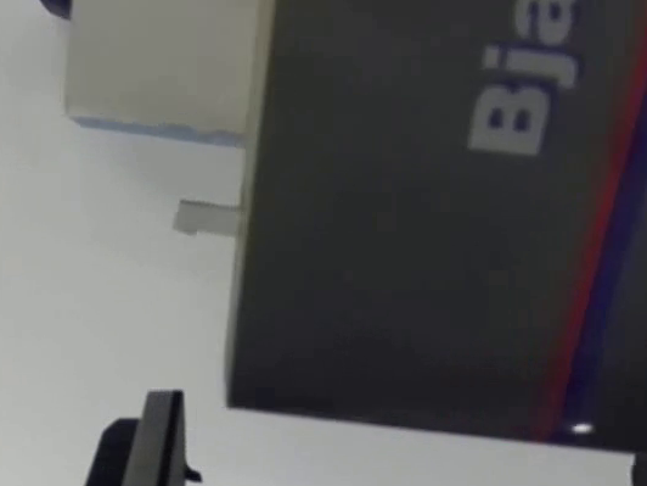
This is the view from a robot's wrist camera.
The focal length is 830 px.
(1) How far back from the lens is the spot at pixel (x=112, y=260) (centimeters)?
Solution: 20.5 centimeters
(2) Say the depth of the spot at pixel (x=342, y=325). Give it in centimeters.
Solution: 10.9 centimeters
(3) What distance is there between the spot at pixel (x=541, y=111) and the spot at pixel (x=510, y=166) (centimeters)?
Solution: 0.7 centimeters
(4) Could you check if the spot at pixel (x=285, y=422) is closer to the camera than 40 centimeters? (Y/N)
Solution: Y
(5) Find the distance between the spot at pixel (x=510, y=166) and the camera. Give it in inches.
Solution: 4.2 inches
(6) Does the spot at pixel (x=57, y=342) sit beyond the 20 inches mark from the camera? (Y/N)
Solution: N
